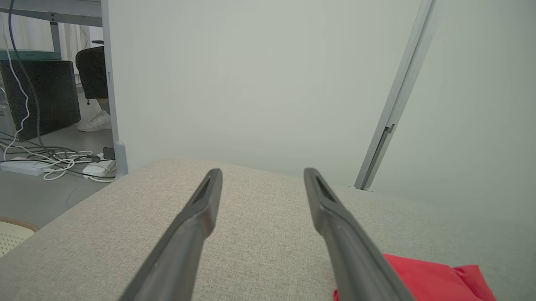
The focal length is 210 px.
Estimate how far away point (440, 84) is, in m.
0.634
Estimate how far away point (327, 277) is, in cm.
24.7
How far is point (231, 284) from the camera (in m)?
0.226
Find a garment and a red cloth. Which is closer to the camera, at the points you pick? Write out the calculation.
Garment: at (90, 57), depth ~ 128.7 cm
Red cloth: at (438, 282), depth ~ 22.3 cm
Depths: 22.3 < 128.7
Closer to the camera: red cloth
